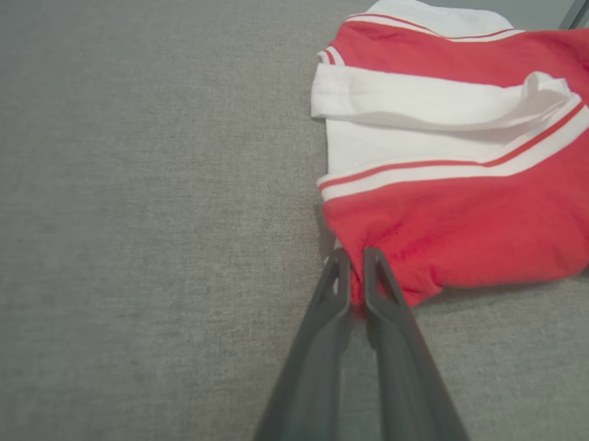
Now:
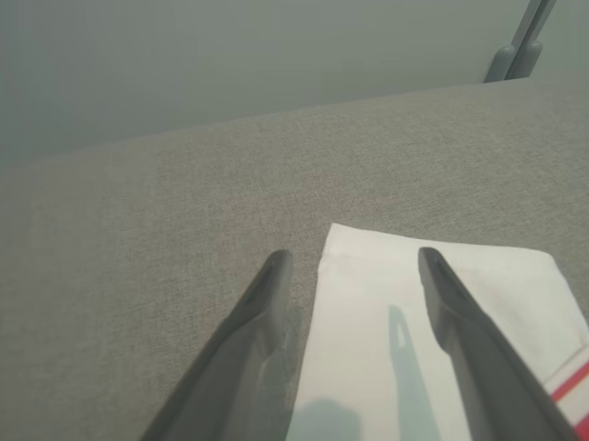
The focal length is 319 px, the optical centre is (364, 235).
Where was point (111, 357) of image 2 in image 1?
[290, 28]
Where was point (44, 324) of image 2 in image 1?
[251, 11]
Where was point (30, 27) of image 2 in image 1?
out of view
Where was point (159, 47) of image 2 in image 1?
out of view
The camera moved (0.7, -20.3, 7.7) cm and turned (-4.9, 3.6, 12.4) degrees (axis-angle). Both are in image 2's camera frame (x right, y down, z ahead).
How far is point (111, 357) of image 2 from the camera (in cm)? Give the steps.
Same point in image 1: (290, 28)
Lens distortion: too large to triangulate
Depth ≈ 13.0 cm
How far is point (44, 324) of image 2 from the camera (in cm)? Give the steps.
Same point in image 1: (251, 11)
Lens distortion: too large to triangulate
Depth ≈ 13.4 cm
